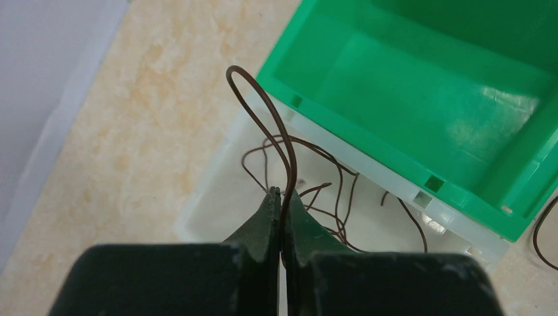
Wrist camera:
> How far does the camera sit from point (377, 209)?
22.3 centimeters
> If I drew a straight line from point (470, 65) to point (507, 54), how long would it be?
2.1 centimeters
> Could you check which is nearer to the camera, point (111, 225) or point (484, 115)?
Point (484, 115)
> From this vantage point, how far off is point (52, 212)?
39.3 centimeters
> For this image, determine the depth of point (196, 190).
20.1 centimeters
> In this picture, how far from the camera is point (470, 65)?
20.6 centimeters
> What's the 3D distance point (484, 115) to point (52, 212)?
51.6 centimeters
> So how far is point (377, 209) from point (196, 190)?
13.8 centimeters
